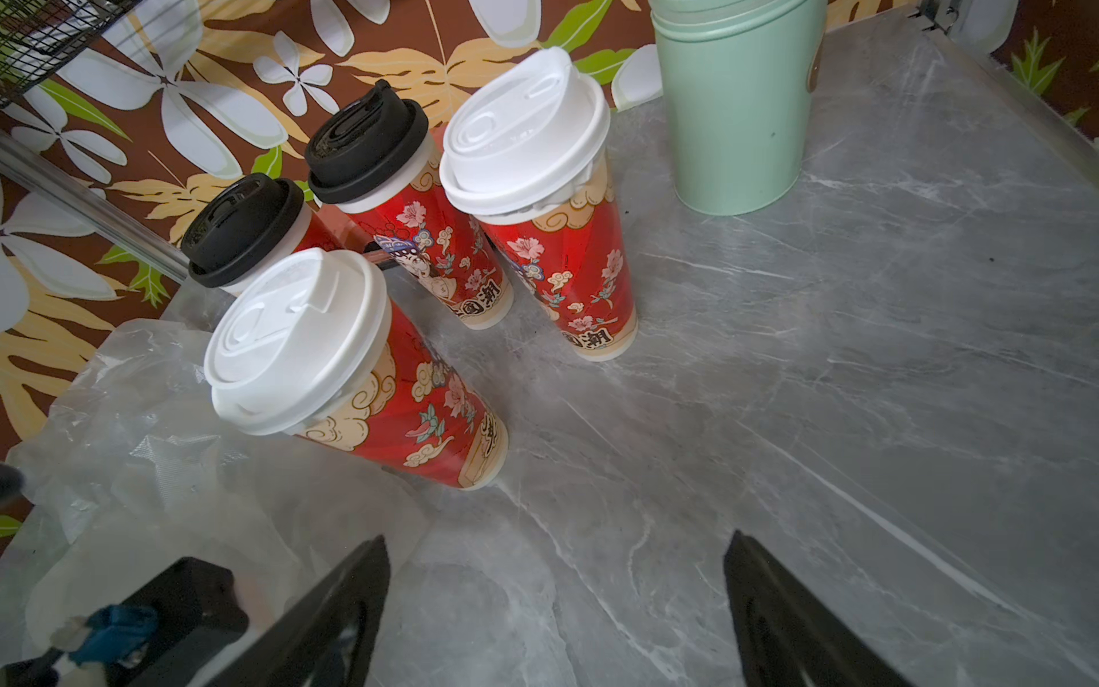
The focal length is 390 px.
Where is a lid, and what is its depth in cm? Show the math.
Position in the image: (364, 144)
Opposite edges: (310, 186), (417, 103)
Apparent span = √((417 - 310)² + (186 - 103)²) = 135 px
Actual span ≈ 8.7 cm
Distance from the camera = focal length · actual span / apparent span = 390 · 8.7 / 135 = 25.1 cm
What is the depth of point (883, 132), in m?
0.318
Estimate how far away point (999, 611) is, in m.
0.172
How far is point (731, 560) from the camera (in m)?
0.092
